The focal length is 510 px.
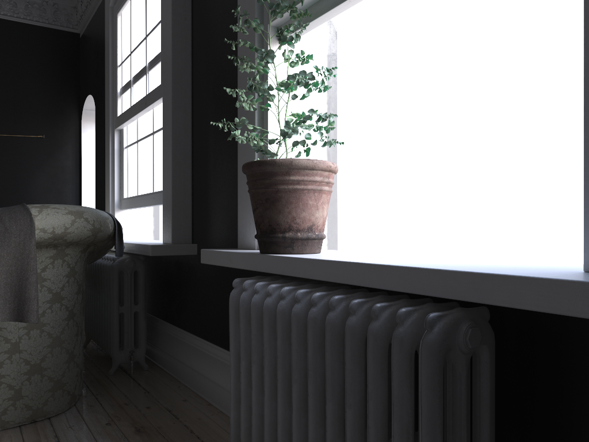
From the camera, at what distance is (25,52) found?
6217 mm

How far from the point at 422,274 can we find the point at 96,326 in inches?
132

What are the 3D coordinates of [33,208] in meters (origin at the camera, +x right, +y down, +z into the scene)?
(-1.28, -0.11, 2.49)

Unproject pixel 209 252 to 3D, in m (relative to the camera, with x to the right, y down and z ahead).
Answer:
(-0.39, 0.10, 2.32)

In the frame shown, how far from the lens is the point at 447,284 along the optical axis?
3.83 feet

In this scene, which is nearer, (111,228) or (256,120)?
(256,120)

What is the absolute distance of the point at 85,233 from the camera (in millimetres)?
2667

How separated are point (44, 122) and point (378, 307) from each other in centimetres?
625

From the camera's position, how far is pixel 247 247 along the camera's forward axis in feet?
7.67

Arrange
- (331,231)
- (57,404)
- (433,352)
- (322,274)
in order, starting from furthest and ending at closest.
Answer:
(57,404) > (331,231) > (322,274) > (433,352)

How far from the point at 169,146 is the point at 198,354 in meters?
1.32

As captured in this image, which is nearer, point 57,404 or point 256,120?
point 256,120

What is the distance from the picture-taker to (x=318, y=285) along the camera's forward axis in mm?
1705

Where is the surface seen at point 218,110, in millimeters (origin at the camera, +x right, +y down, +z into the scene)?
(-436, -694, 2939)

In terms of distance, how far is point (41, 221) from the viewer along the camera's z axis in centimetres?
246

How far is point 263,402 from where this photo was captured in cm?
177

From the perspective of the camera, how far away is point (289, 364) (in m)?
1.62

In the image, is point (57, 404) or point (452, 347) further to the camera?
point (57, 404)

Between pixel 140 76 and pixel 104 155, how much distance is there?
5.53 feet

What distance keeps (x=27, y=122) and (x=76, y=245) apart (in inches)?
168

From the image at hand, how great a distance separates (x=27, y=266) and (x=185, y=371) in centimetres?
128

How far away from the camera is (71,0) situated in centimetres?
640

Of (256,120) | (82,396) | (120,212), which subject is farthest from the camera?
(120,212)
